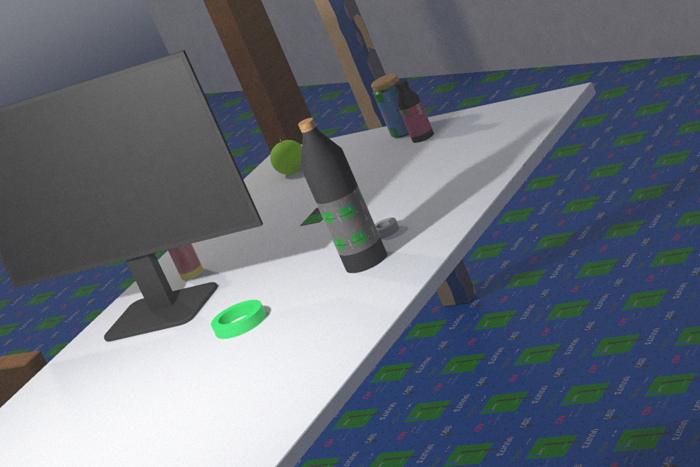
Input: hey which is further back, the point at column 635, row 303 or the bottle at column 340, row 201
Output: the point at column 635, row 303
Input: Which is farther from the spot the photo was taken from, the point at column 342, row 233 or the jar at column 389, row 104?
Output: the jar at column 389, row 104
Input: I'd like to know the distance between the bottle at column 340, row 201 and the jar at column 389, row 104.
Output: 74 centimetres
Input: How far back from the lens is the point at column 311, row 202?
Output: 410 centimetres
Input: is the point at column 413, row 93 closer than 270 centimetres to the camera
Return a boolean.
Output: false
